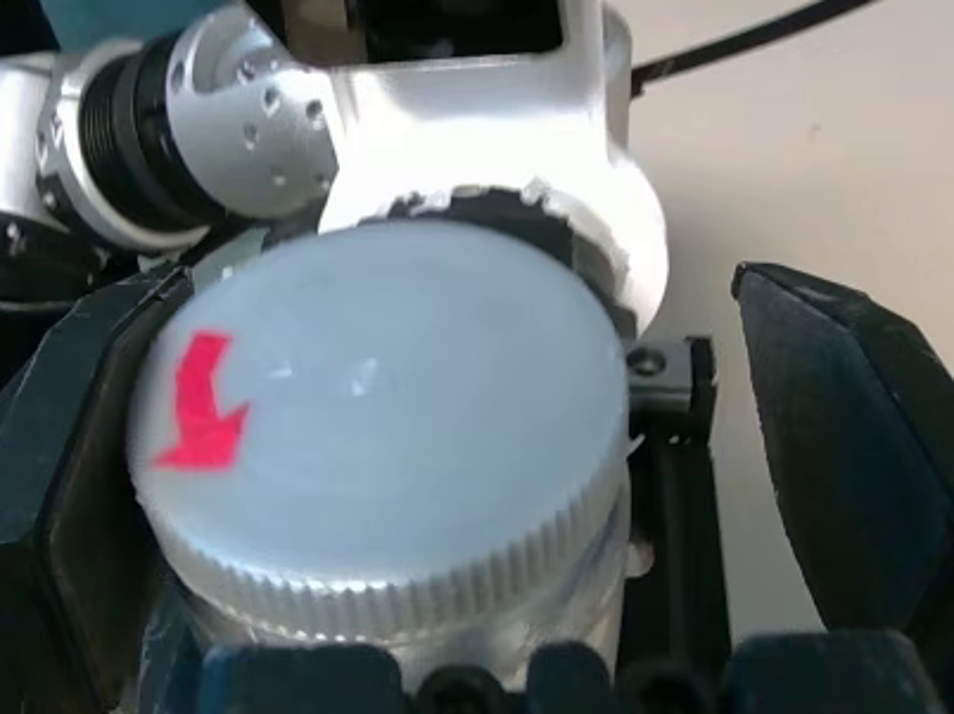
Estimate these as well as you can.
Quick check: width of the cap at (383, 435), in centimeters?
5cm
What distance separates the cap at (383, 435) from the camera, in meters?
0.09m
